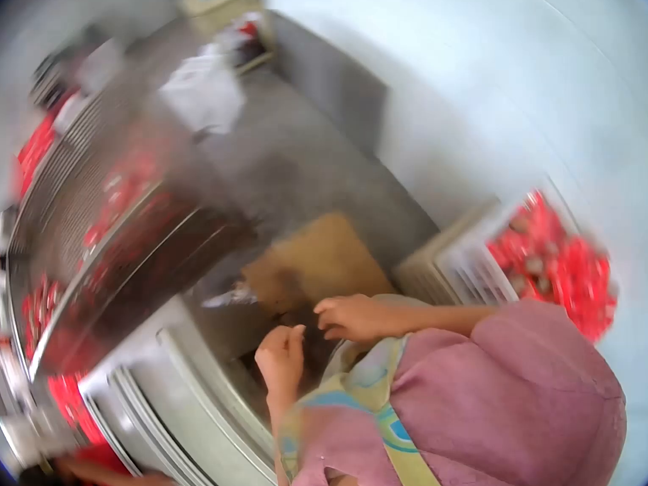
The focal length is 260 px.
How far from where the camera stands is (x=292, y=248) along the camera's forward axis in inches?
52.02

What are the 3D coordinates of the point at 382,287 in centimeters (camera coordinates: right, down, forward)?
(29.0, 22.3, 127.3)

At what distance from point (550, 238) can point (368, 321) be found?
50.6 centimetres

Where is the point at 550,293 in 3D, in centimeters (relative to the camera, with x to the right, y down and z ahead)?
(53.1, 12.5, 43.4)

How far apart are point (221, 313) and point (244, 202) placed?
591 mm

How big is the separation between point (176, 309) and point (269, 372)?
341mm

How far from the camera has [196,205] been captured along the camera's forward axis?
1.990 feet

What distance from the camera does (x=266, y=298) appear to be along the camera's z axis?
1285 millimetres

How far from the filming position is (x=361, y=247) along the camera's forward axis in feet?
4.289

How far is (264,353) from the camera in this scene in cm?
35.9

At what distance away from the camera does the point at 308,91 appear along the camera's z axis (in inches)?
52.58

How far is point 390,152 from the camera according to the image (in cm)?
126.5

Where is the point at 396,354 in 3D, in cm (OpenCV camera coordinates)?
(8.3, 12.8, 27.3)

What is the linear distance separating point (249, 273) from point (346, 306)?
0.982 meters

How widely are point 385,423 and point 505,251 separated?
498 millimetres

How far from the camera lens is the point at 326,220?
4.379ft

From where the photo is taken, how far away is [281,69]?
1.414 m
